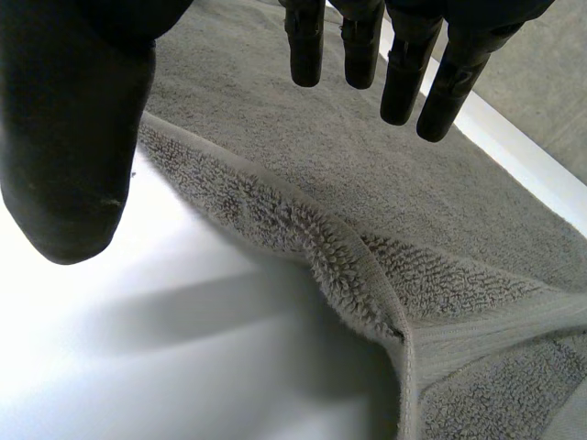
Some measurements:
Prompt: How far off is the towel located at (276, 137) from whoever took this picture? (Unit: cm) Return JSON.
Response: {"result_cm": 26.4}

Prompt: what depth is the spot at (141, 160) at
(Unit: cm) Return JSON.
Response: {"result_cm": 19.3}

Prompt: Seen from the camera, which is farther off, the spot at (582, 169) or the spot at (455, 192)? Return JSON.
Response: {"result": "spot at (582, 169)"}

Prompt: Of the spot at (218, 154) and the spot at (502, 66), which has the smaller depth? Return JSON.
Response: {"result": "spot at (218, 154)"}

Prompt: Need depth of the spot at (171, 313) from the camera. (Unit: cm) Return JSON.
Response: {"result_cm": 14.9}

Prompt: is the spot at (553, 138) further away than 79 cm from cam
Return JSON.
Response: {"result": false}

